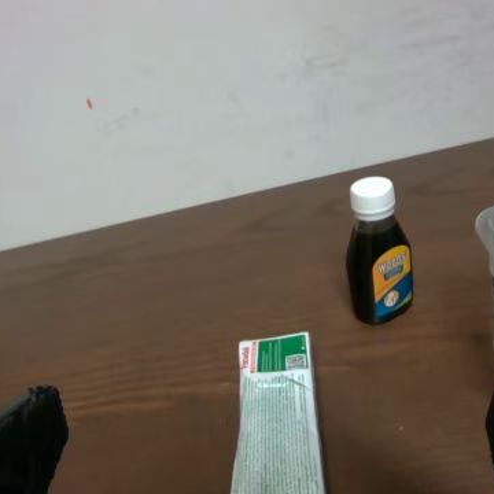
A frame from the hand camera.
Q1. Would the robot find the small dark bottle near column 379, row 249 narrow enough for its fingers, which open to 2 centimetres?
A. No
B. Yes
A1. A.

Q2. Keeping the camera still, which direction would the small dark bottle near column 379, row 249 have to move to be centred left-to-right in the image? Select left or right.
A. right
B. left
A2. B.

